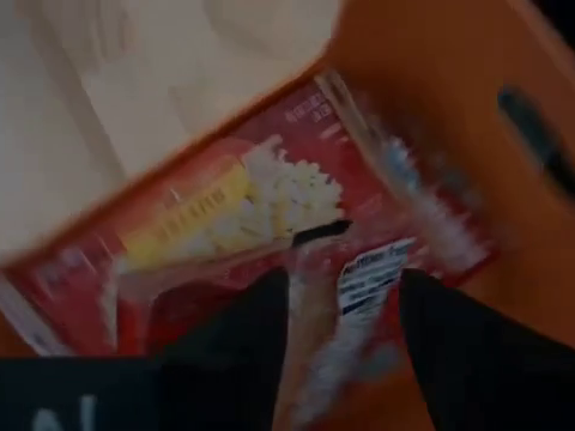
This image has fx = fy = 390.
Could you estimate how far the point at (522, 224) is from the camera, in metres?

0.181

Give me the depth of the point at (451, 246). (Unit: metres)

0.179

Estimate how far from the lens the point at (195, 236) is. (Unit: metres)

0.174

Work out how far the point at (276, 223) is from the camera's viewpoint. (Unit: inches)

6.8

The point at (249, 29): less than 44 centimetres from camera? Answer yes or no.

yes

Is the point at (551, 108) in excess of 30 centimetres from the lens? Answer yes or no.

no

